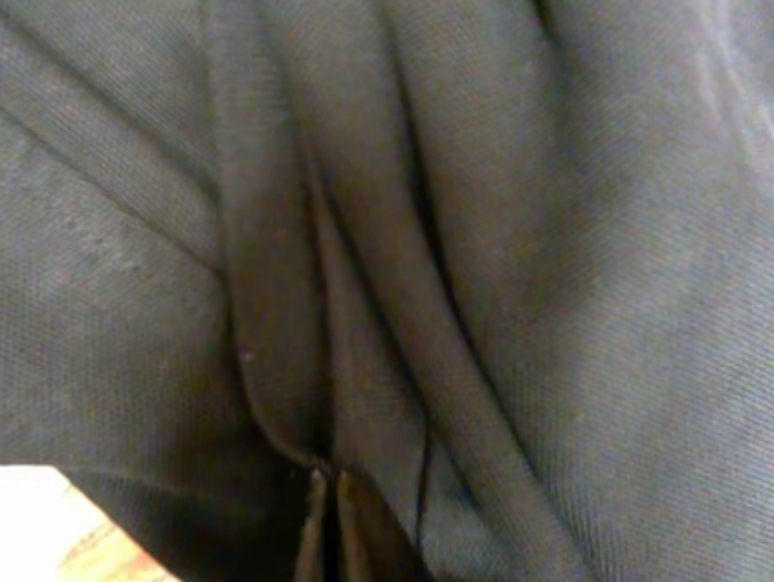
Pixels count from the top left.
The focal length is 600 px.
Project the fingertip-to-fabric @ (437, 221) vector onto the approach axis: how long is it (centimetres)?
1.9 cm

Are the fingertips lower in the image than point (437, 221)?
Yes

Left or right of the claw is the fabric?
Right

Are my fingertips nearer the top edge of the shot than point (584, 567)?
Yes

